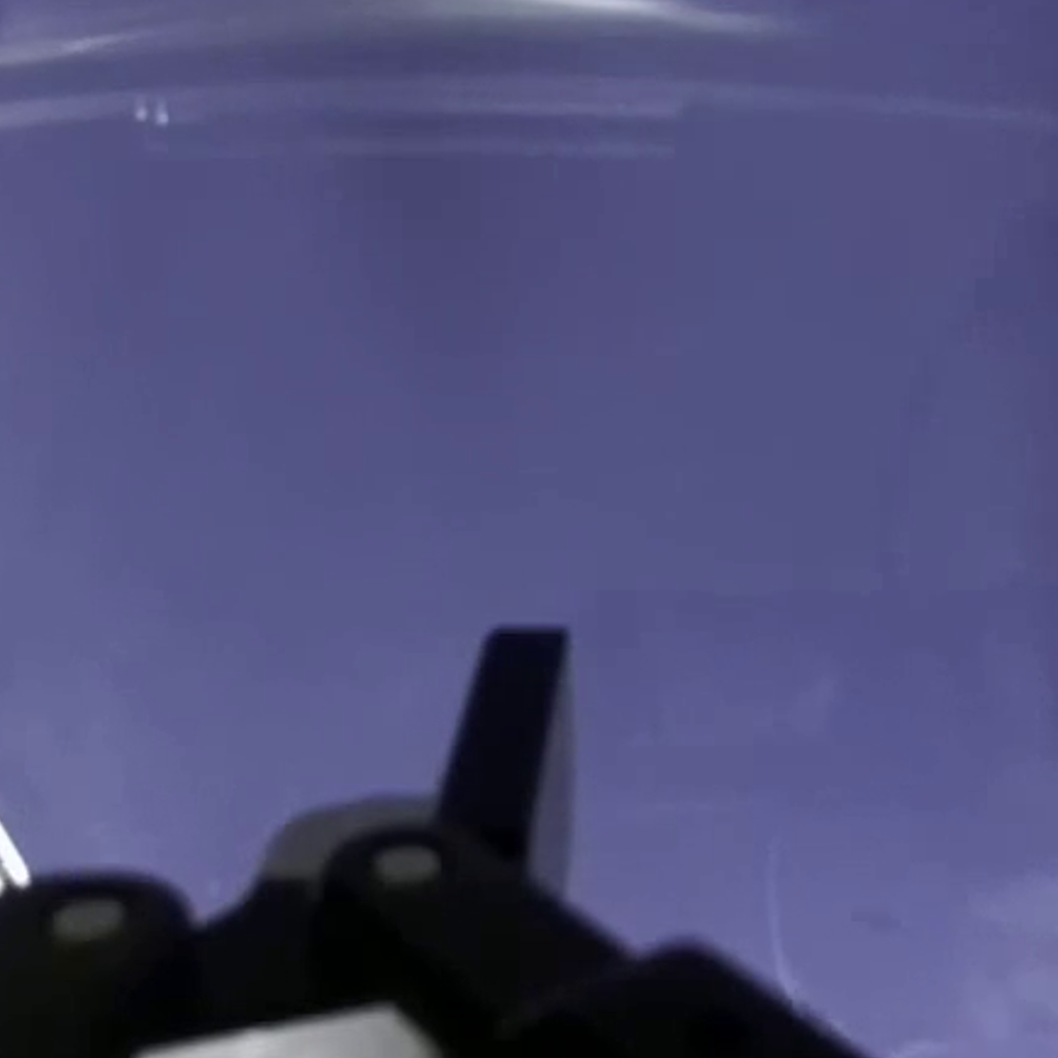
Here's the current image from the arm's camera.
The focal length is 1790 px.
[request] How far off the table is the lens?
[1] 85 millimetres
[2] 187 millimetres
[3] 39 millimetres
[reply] 2
